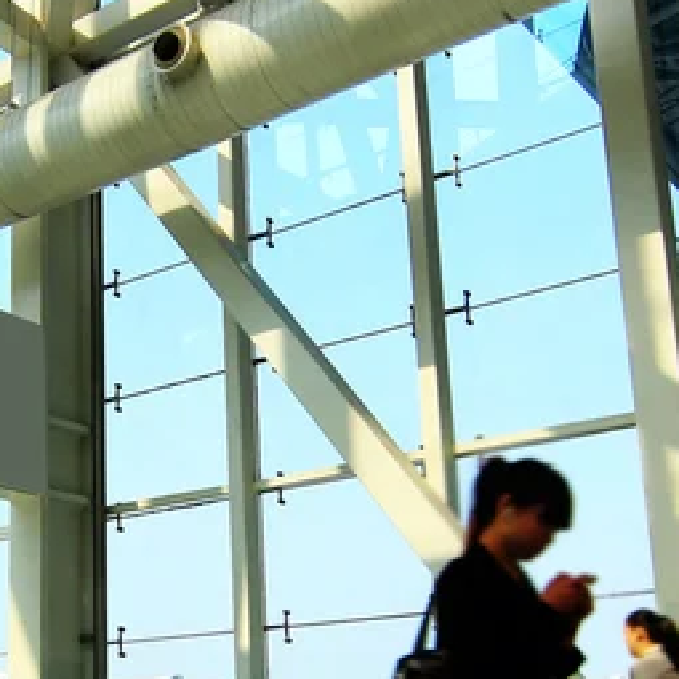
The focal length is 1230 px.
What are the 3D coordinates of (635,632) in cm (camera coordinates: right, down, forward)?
(143, 142, 590)

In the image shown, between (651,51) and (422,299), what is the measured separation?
2805 millimetres

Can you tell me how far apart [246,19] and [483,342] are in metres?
3.38

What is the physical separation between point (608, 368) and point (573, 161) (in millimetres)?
1899

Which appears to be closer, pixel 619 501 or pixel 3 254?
pixel 619 501

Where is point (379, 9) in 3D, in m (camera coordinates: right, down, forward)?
(0.30, -2.47, 9.60)

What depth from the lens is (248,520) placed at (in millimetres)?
11976

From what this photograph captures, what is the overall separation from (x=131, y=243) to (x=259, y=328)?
3.19m

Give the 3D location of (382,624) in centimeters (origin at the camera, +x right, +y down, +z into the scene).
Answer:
(39, 261, 1112)

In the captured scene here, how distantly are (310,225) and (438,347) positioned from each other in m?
2.10

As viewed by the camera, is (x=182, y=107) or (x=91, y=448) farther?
(x=91, y=448)

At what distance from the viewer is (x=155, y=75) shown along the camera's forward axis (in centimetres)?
1073

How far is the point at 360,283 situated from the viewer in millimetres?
11882

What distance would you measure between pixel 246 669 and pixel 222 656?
0.47 metres

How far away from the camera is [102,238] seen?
47.4 feet

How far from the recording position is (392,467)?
10283mm

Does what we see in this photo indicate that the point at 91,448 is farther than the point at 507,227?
Yes

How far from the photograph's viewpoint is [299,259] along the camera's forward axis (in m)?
12.4

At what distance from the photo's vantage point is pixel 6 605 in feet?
45.0

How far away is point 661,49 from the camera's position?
11.9 metres

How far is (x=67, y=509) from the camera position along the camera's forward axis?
1326 centimetres

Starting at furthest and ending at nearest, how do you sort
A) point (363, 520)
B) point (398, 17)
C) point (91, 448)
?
point (91, 448) > point (363, 520) > point (398, 17)

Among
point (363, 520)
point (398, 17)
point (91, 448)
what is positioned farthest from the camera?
point (91, 448)
